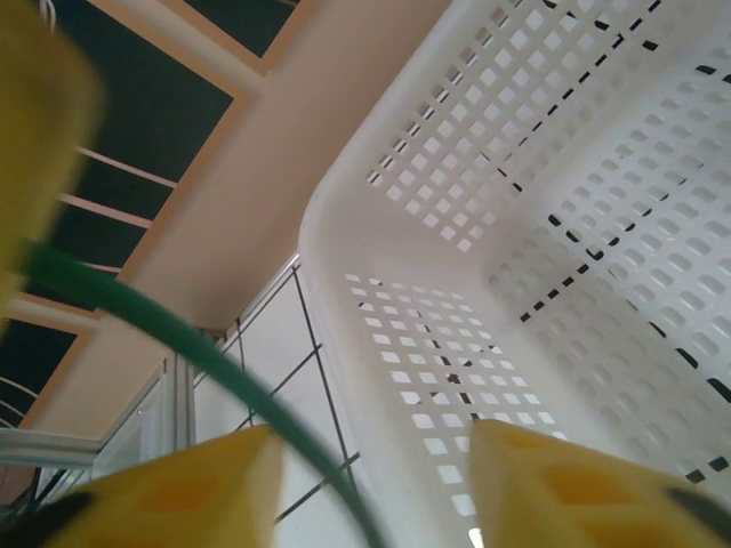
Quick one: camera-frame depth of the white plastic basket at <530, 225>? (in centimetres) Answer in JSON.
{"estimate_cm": 25.8}

